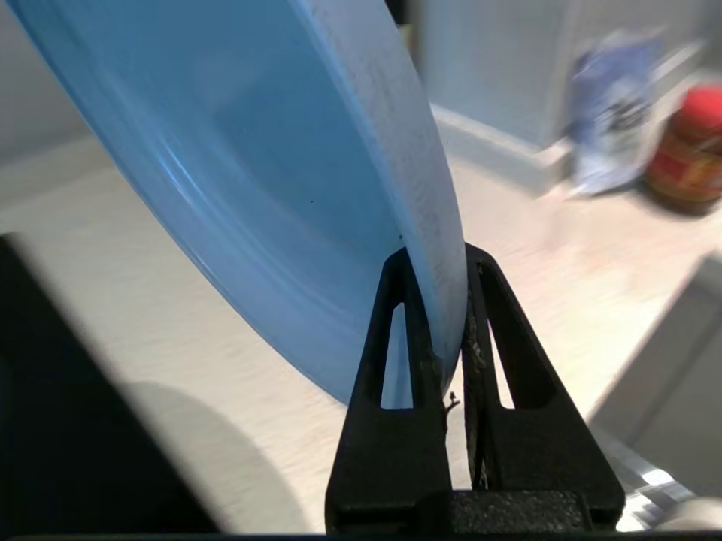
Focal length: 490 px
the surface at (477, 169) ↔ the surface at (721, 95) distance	24 cm
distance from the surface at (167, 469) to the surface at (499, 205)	39 cm
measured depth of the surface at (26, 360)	39 cm
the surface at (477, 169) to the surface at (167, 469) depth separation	24 cm
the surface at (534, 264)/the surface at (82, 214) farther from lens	the surface at (82, 214)
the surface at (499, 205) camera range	51 cm
